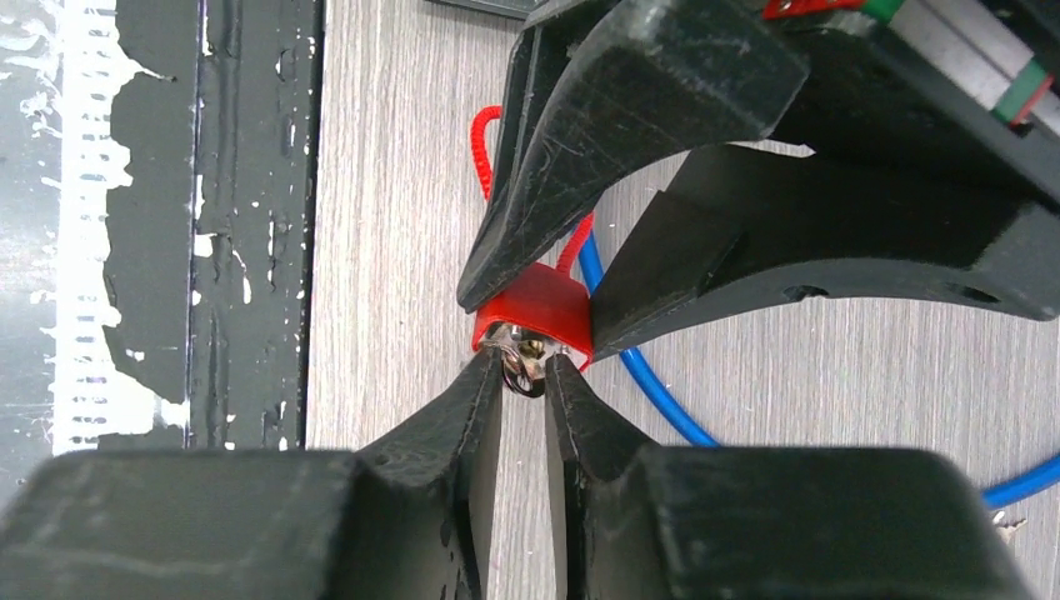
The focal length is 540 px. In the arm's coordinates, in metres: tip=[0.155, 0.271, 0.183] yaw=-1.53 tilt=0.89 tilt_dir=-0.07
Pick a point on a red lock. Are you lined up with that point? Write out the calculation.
Red lock: at (543, 305)
Where the gripper would land if it went straight down: (521, 362)
Error right in the image ≈ 0.007 m
Error up in the image ≈ 0.016 m
Image right, in the arm's axes = (cos(yaw), sin(yaw)) = (cos(-1.53), sin(-1.53)) = (0.041, -0.999)
Image up, in the arm's axes = (-sin(yaw), cos(yaw)) = (0.999, 0.041)
Move = error right · image right + error up · image up = 0.007 · (0.041, -0.999) + 0.016 · (0.999, 0.041) = (0.016, -0.006) m
New position = tip + move = (0.155, 0.271) + (0.016, -0.006) = (0.171, 0.265) m
Length of the move = √(0.016² + (-0.006)²) = 0.017 m
Lined up (within 0.02 m)? 0.017 < 0.02, so yes
